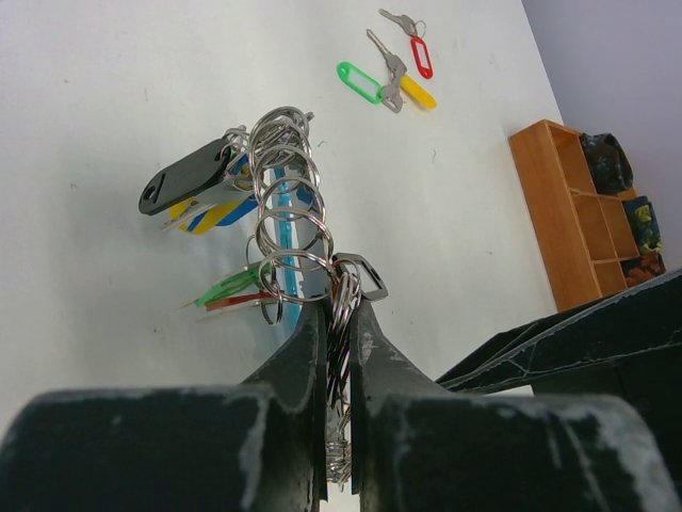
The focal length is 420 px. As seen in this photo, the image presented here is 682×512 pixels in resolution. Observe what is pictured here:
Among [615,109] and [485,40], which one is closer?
[485,40]

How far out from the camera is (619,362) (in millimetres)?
136

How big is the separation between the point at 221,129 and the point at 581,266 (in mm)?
389

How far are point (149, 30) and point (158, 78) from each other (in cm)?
3.3

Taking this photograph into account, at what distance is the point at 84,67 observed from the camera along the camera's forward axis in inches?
8.58

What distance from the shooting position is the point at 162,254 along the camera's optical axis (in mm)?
217

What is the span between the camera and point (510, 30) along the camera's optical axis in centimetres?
61.1

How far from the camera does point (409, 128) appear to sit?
386mm

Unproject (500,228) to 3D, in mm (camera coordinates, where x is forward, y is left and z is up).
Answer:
(438, -161, 28)

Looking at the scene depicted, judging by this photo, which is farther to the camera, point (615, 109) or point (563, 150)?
point (615, 109)

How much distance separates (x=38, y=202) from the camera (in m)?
0.189

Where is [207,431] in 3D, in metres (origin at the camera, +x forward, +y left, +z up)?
(0.032, 0.011, -0.013)

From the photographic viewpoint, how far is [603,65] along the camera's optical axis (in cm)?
65.0

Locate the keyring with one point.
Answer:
(286,203)

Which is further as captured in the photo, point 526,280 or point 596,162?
point 596,162

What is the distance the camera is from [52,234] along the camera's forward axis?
189 mm

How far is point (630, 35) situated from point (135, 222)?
74.2 centimetres

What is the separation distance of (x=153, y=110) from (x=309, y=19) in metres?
0.172
